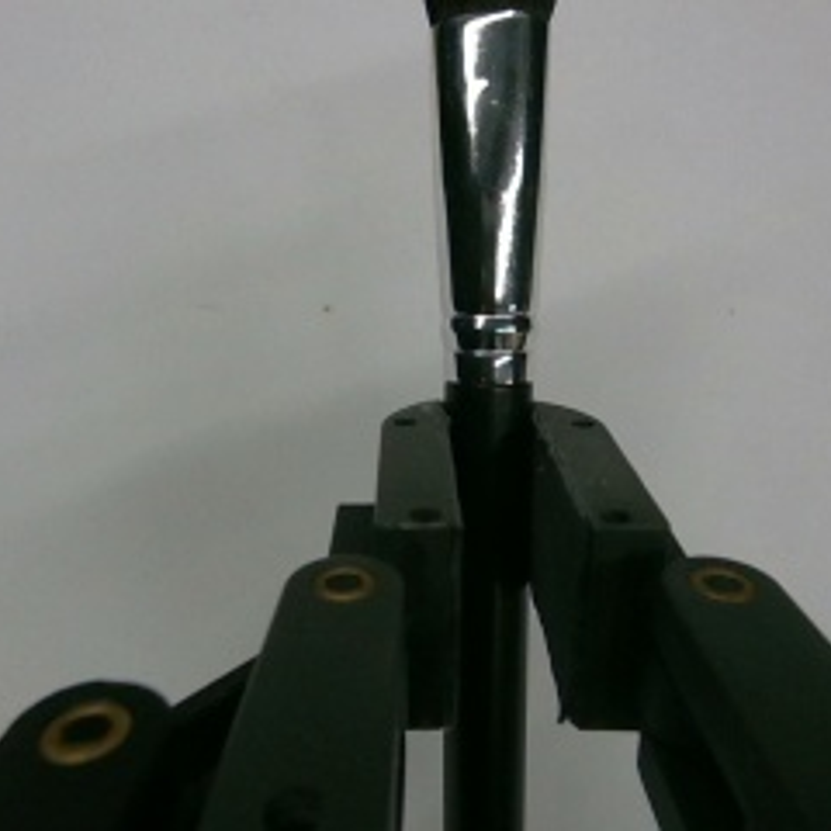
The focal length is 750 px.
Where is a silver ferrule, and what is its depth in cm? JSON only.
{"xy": [489, 43], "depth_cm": 8.0}
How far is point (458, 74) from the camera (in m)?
0.081
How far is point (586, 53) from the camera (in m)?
0.226
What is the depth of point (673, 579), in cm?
6.9
